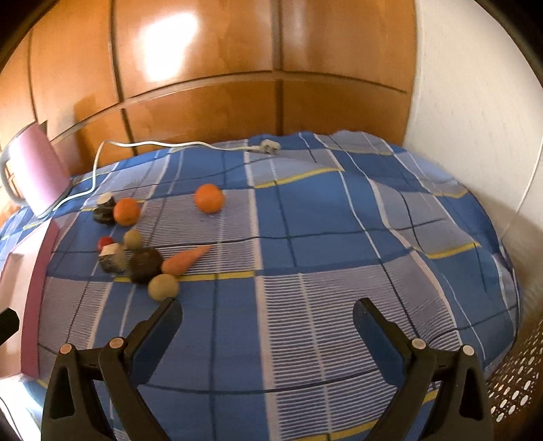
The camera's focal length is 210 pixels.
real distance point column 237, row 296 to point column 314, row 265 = 3.2 inches
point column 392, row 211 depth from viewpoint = 9.5 inches
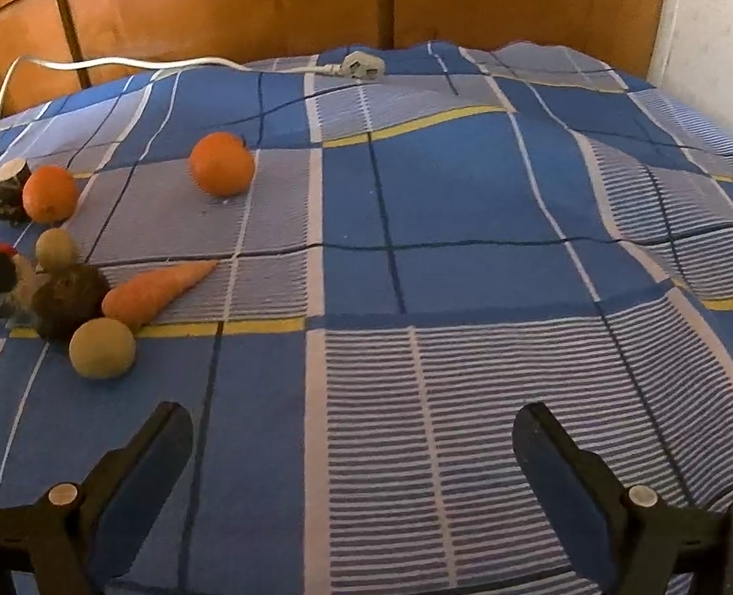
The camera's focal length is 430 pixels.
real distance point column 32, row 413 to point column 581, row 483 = 7.8 inches
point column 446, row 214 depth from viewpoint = 8.9 inches
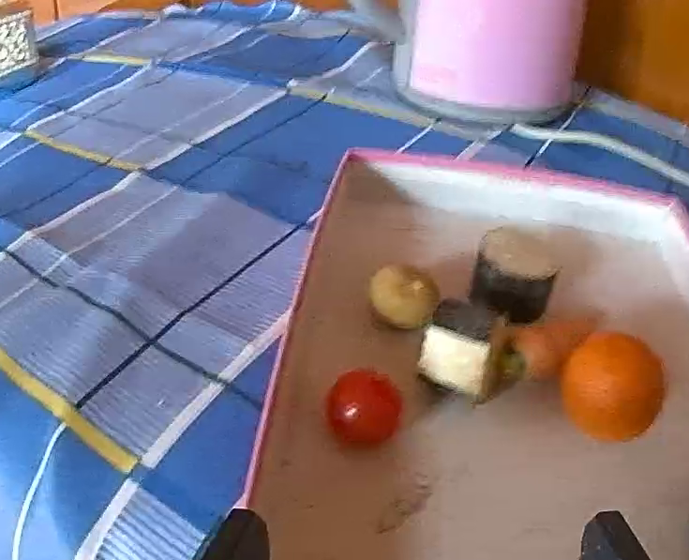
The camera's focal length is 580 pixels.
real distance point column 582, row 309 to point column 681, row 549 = 4.8 inches
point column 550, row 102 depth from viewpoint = 16.1 inches
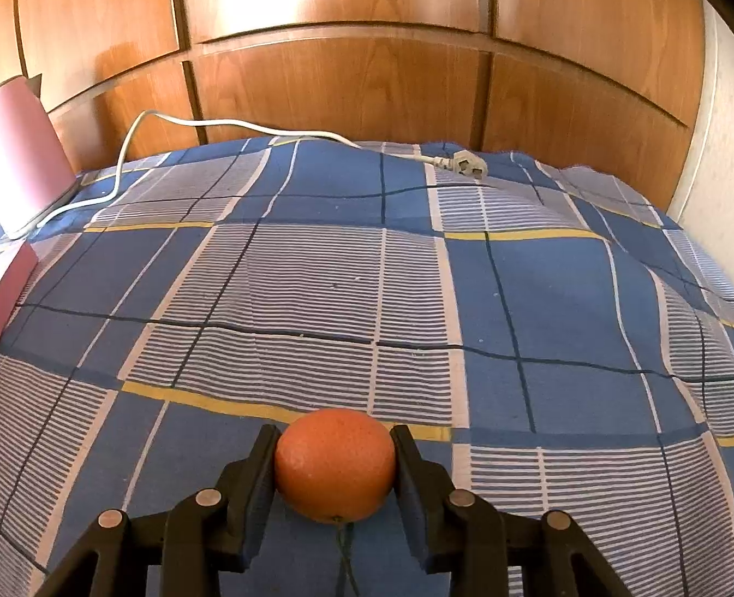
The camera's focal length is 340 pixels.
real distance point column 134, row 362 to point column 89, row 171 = 20.7 inches
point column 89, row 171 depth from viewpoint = 16.3 inches
